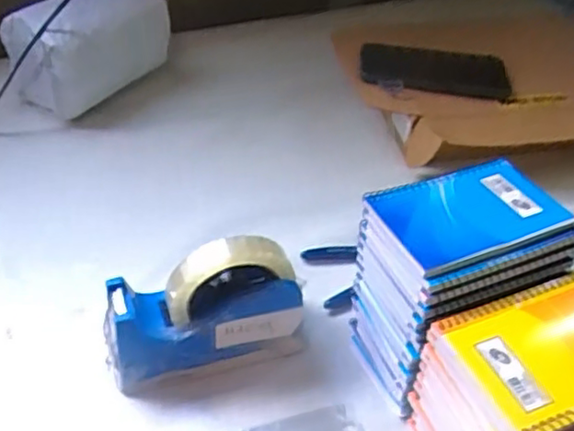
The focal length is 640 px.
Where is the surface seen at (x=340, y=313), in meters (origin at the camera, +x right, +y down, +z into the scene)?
(0.048, 0.088, 0.579)

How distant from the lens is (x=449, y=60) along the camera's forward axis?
79.8cm

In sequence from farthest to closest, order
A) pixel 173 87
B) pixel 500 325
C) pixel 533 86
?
pixel 173 87, pixel 533 86, pixel 500 325

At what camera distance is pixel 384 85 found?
2.384ft

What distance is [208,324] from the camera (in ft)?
1.620

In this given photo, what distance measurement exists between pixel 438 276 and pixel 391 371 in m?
0.101

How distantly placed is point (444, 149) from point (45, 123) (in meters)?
0.467

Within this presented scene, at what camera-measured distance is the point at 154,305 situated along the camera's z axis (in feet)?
1.678

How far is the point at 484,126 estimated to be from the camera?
0.695m

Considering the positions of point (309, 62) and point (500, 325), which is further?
point (309, 62)

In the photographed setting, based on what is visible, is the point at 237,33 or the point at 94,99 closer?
the point at 94,99

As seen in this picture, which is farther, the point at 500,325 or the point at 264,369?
the point at 264,369

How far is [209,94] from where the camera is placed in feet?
2.774

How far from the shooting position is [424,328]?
44.8 cm

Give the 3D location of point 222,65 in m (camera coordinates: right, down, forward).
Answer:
(-0.092, -0.212, 0.899)

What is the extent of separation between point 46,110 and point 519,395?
63.6 centimetres

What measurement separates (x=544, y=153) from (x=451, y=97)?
129mm

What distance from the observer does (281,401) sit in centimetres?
51.8

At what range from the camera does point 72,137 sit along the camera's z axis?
76.2 centimetres

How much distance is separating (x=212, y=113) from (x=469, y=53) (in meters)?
0.335

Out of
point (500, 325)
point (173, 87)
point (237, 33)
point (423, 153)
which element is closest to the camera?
point (500, 325)

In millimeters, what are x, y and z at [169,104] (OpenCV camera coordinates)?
(-151, -143, 816)

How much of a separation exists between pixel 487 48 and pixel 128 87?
1.509 feet
